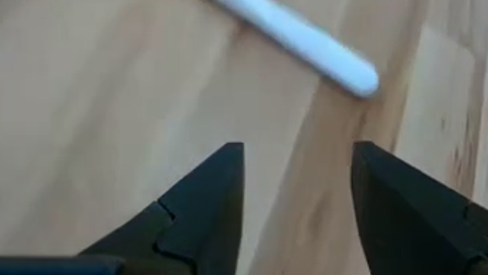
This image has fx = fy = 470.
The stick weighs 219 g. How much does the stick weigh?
The stick weighs 219 g.
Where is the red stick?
The stick is white, not red, and it's near the top of the view.
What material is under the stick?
Wood
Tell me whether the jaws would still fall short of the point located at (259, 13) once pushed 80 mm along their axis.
Yes
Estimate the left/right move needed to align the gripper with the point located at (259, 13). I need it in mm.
Left: 12 mm
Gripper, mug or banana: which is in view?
Gripper
